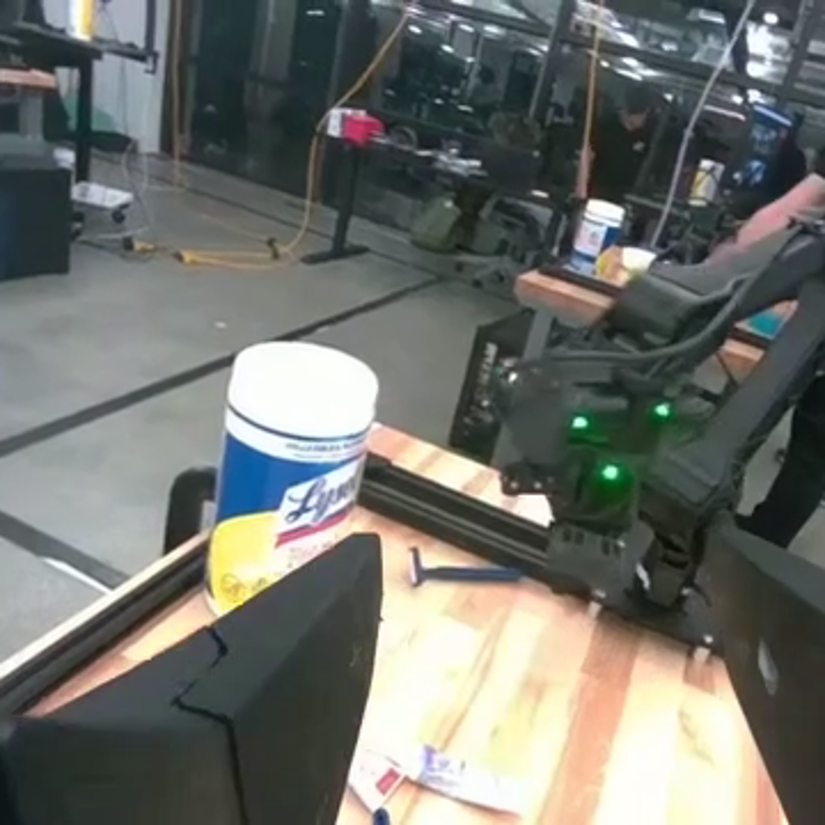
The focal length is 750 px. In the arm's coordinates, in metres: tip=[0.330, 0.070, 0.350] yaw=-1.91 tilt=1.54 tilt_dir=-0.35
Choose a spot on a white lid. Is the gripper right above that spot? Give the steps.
White lid: at (305, 388)
Where the gripper would land: below the image
Gap right in the image ≈ -0.105 m
Gap up in the image ≈ 0.391 m
Image right, in the arm's axes = (cos(yaw), sin(yaw)) = (cos(-1.91), sin(-1.91)) = (-0.333, -0.943)
Image up, in the arm's axes = (-sin(yaw), cos(yaw)) = (0.943, -0.333)
Move = gap right × image right + gap up × image up = -0.105 × (-0.333, -0.943) + 0.391 × (0.943, -0.333) = (0.404, -0.031) m
Goal = tip + move = (0.330, 0.070) + (0.404, -0.031) = (0.734, 0.039) m
Length of the move = √(0.404² + (-0.031)²) = 0.405 m
Lined up (within 0.02 m)? 0.405 ≥ 0.02, so no
